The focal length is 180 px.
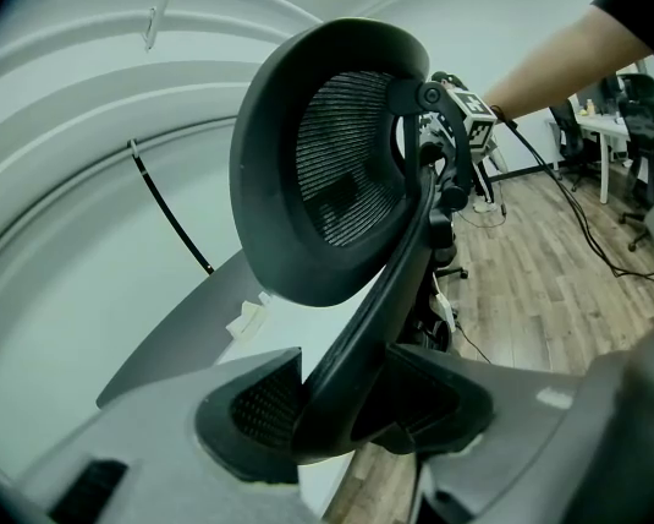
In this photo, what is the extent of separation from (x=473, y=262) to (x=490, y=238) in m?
0.39

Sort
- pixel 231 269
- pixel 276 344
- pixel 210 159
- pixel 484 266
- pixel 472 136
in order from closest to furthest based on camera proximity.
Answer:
pixel 472 136
pixel 276 344
pixel 231 269
pixel 210 159
pixel 484 266

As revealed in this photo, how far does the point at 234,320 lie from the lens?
27.00 inches

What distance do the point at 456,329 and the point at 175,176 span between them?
5.956 ft

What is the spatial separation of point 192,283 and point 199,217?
337 mm

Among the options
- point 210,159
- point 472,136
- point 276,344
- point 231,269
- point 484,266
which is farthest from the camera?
point 484,266

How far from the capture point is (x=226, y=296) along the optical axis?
0.69 m

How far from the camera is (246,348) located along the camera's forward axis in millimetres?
622

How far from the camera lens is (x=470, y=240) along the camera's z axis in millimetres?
1482

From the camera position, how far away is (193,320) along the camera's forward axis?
1.994 feet

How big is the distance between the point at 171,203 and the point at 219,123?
63.9cm

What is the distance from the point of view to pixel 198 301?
62.8cm

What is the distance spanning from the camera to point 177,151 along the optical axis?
0.75 m

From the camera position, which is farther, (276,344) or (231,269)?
(231,269)

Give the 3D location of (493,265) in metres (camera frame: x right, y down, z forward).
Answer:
(1.306, 0.026, 1.147)

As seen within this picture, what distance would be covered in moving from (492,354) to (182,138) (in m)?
2.08

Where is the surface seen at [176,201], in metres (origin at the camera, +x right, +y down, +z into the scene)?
(-0.749, -0.298, 0.755)

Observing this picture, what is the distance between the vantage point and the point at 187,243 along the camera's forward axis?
78.6 centimetres

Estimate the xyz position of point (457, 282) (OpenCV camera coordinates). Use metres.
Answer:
(1.005, 0.158, 1.232)

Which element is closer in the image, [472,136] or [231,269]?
[472,136]

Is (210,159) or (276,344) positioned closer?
(276,344)

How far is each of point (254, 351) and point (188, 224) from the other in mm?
693

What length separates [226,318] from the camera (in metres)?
0.68
